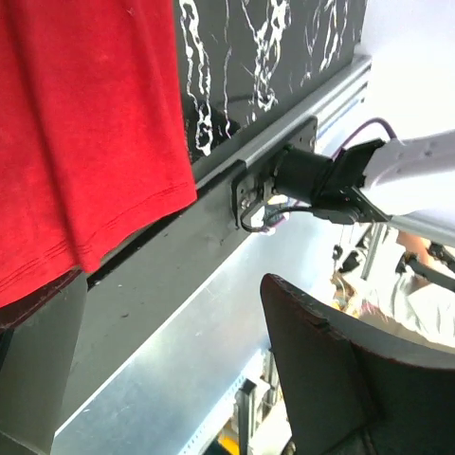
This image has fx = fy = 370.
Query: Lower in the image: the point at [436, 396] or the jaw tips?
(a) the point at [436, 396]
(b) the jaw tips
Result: a
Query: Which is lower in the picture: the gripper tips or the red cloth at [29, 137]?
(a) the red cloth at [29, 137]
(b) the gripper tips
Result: b
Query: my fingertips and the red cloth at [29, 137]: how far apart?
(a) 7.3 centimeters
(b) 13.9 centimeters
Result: b
